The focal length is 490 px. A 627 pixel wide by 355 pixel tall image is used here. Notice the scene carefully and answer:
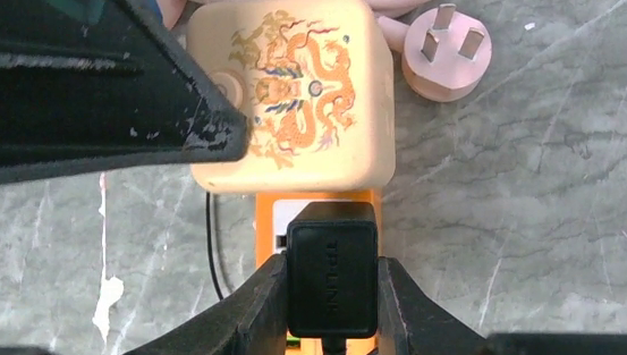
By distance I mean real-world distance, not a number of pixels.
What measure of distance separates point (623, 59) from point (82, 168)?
0.207m

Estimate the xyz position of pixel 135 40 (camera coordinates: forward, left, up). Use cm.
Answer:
(11.6, 4.0, 3.1)

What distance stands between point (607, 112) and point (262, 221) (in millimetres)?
151

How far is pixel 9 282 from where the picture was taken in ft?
0.912

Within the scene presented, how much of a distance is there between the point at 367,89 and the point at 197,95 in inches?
1.75

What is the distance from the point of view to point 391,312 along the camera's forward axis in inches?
3.84

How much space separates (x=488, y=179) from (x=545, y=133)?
32 mm

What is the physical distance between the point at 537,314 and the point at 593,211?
50 mm

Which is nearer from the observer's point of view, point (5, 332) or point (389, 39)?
point (389, 39)

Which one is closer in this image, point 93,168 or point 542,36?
point 93,168

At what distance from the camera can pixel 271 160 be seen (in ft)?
0.463

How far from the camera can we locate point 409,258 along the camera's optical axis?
0.219 m

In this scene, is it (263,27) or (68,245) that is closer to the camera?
(263,27)

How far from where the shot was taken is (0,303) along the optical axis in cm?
27.9

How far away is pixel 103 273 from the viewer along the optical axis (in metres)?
0.262

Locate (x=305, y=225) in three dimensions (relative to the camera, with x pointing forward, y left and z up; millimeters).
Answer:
(137, 2, -13)

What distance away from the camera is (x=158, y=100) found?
122 mm

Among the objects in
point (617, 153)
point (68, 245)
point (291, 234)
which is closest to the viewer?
point (291, 234)

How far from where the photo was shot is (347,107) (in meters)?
0.136

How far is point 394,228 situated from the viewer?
0.728 ft

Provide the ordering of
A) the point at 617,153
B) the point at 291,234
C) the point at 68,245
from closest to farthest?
the point at 291,234, the point at 617,153, the point at 68,245

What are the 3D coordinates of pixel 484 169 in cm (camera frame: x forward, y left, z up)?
(21.2, -7.6, 0.4)

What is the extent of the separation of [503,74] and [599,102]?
42 mm
